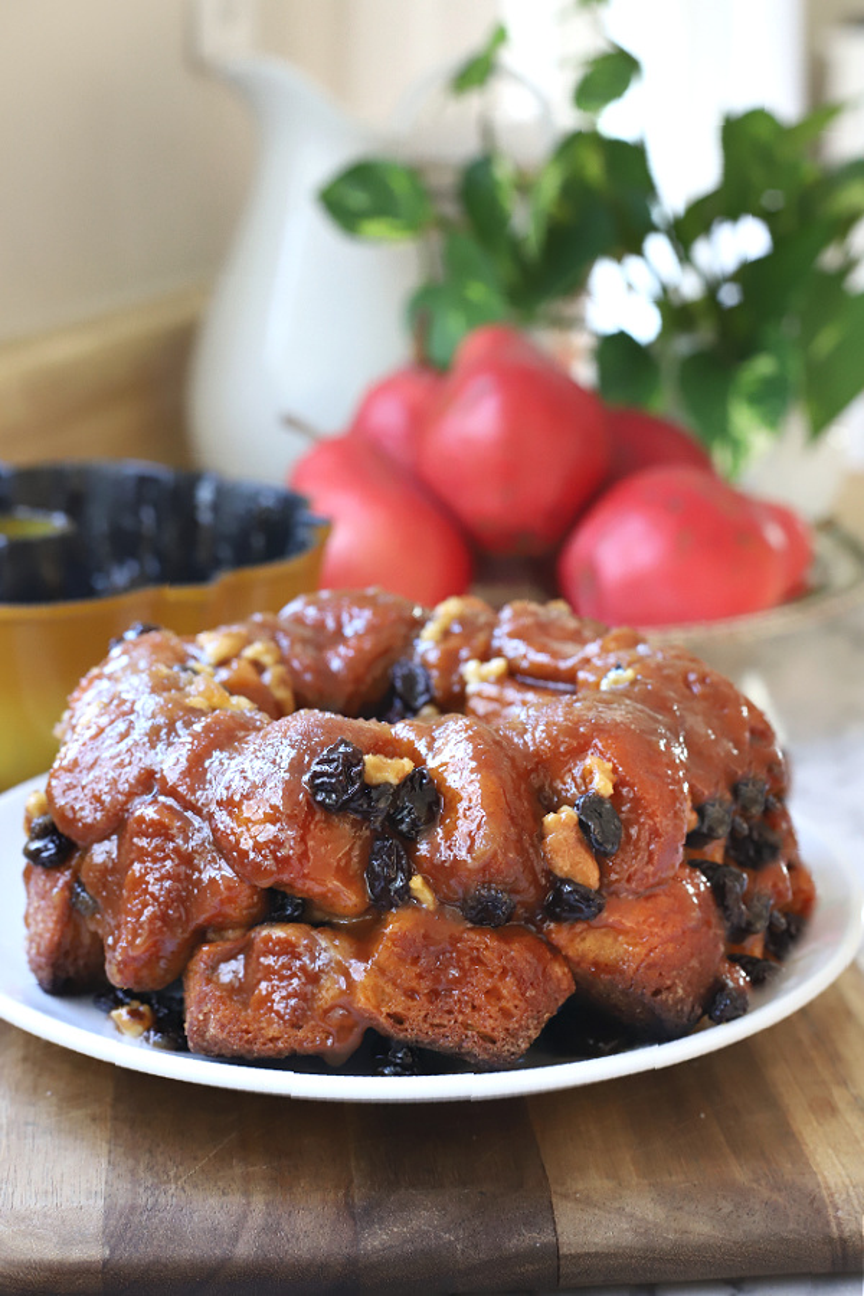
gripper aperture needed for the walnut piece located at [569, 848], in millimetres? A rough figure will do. 13
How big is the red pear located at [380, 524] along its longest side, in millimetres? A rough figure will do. 94
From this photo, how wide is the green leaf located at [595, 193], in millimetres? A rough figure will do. 64
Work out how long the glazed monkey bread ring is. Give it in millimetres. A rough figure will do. 227
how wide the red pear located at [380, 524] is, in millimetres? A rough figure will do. 63
